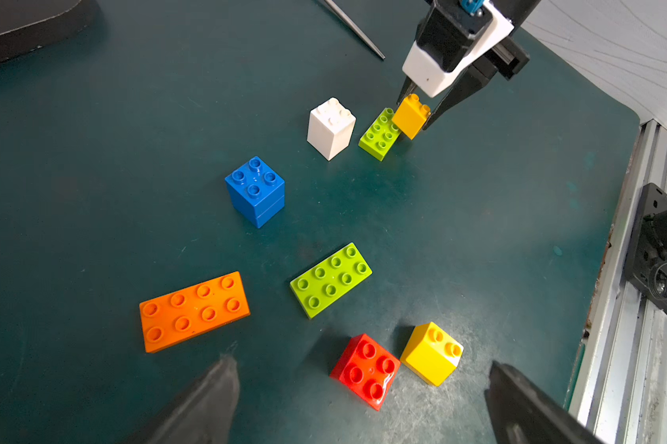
Prompt: How long is a straight line from the fingertips to the yellow brick at pixel 432,354? A rough figure will do. Spell it out.
Response: Twelve centimetres.

Prompt: How long is a straight line from the fingertips to the orange brick at pixel 200,308? A rough figure will do. Spell it out.
Response: Fifteen centimetres.

Prompt: How long is a straight line from the fingertips to the white brick at pixel 332,120? A rough figure will do. Spell it out.
Response: Twenty-one centimetres.

